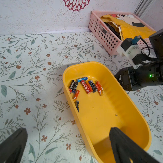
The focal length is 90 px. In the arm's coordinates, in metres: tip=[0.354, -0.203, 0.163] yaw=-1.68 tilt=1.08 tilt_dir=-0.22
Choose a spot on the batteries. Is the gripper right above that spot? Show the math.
Batteries: at (86, 87)
Going straight down, the gripper lands at: (57, 141)
Gap right in the image: about 0.080 m
Gap up in the image: about 0.142 m
Image right, in the arm's axes = (cos(yaw), sin(yaw)) = (cos(-1.68), sin(-1.68)) = (-0.109, -0.994)
Image up, in the arm's axes = (-sin(yaw), cos(yaw)) = (0.994, -0.109)
Move = gap right * image right + gap up * image up = 0.080 * (-0.109, -0.994) + 0.142 * (0.994, -0.109) = (0.132, -0.095) m
Goal = tip + move = (0.354, -0.203) + (0.132, -0.095) = (0.486, -0.298) m
Length of the move = sqrt(0.132^2 + (-0.095)^2) = 0.163 m
Lined up (within 0.02 m)? 0.163 >= 0.02, so no
